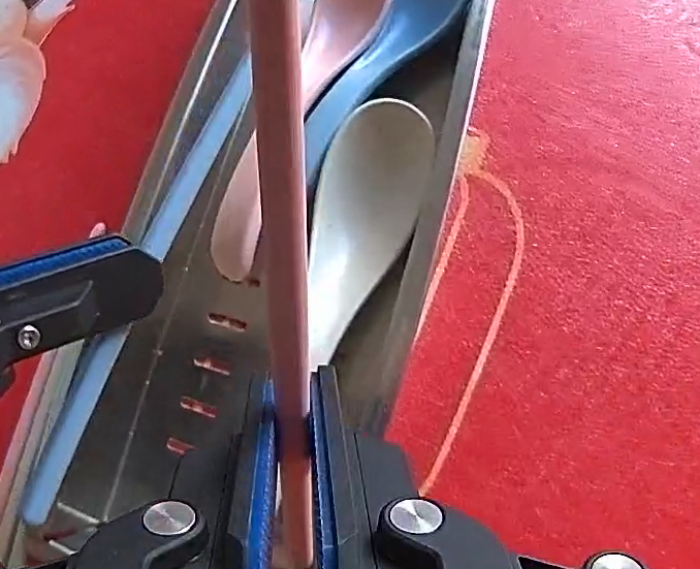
Query: Roughly how far is the spot at pixel (388,155) from the pink ridged plastic chopstick at pixel (271,22) in the actual scene?
A) 130.9 cm
B) 29.4 cm
C) 13.9 cm
D) 62.0 cm
Result: C
Query: Is the separation between the spot at pixel (391,202) and the camera under 9.9 cm?
A) No
B) Yes
Result: A
Query: closest to cam between the spot at pixel (388,155) and the pink ridged plastic chopstick at pixel (271,22)?
A) the spot at pixel (388,155)
B) the pink ridged plastic chopstick at pixel (271,22)
Result: B
Query: What's the camera depth reading for the spot at pixel (232,397)?
A) 12.5 cm
B) 4.1 cm
C) 7.2 cm
D) 21.8 cm
Result: D
Query: Give an estimate of the distance between the spot at pixel (387,269) and the spot at pixel (471,481).
A) 5.2 cm
B) 11.1 cm
C) 7.6 cm
Result: C
Query: distance from camera to the spot at pixel (387,269)?
A) 12.4 cm
B) 20.6 cm
Result: B
Query: the depth at the spot at pixel (25,402)?
A) 22.2 cm
B) 34.8 cm
Result: A
Query: Give the depth of the spot at pixel (501,415) relative to the camera.
A) 33.7 cm
B) 20.7 cm
Result: B
